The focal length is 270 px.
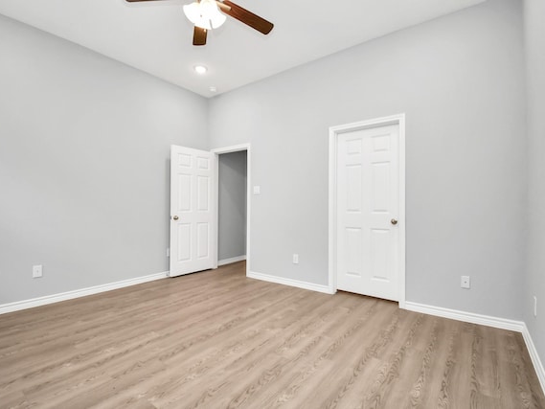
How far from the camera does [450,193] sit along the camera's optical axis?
2705 millimetres

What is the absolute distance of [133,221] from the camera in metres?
3.97

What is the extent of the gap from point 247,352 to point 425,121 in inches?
112

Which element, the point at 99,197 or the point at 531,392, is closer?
the point at 531,392

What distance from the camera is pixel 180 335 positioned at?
234 centimetres

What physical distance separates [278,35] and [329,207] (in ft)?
7.10

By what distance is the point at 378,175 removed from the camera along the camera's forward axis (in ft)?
10.5

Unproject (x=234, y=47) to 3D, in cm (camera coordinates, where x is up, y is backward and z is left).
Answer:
(200, -343, 48)

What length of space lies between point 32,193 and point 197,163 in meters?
2.19

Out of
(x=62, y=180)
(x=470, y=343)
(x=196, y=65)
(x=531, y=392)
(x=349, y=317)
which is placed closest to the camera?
(x=531, y=392)

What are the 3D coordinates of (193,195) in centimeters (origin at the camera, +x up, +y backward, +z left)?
(15, -455, 133)

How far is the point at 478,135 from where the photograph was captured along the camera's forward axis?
2.57 meters

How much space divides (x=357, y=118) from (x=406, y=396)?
9.21ft

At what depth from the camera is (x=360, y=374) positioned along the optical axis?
5.83 ft

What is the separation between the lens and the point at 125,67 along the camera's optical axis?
390cm

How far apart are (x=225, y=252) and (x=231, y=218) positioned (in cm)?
67

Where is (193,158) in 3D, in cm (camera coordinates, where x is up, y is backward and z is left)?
(78, -457, 132)

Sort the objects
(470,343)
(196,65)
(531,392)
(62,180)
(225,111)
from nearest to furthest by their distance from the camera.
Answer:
(531,392) → (470,343) → (62,180) → (196,65) → (225,111)

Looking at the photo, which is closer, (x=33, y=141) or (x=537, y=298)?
(x=537, y=298)

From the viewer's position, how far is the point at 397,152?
120 inches

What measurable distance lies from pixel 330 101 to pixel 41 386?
12.5 ft

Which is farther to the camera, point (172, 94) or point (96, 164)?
point (172, 94)

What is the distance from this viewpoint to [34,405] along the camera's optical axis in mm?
1521
